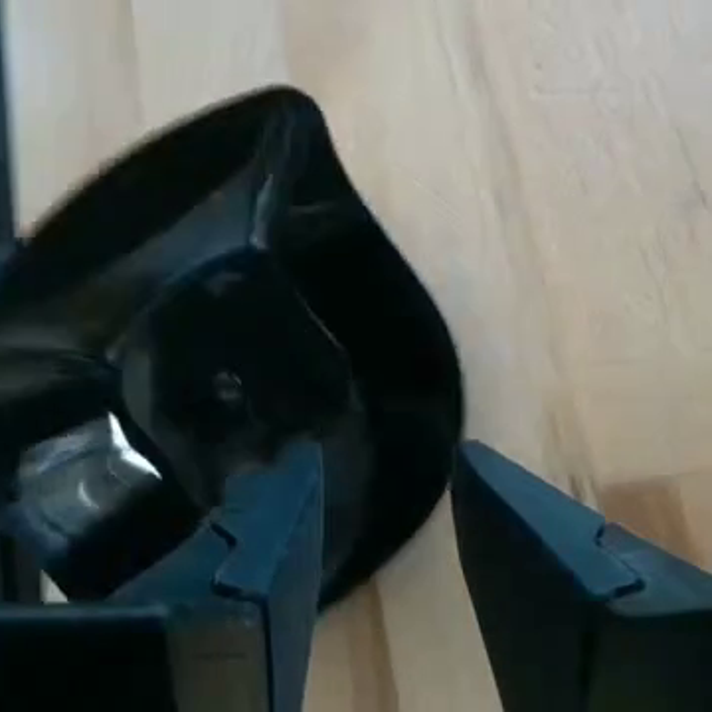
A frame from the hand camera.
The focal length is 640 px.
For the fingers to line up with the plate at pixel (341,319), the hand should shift 9 mm left.
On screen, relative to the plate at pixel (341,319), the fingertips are lower.
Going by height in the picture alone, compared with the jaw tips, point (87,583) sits lower.
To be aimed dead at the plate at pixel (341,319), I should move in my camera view up.
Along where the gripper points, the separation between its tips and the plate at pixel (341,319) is 12 mm.
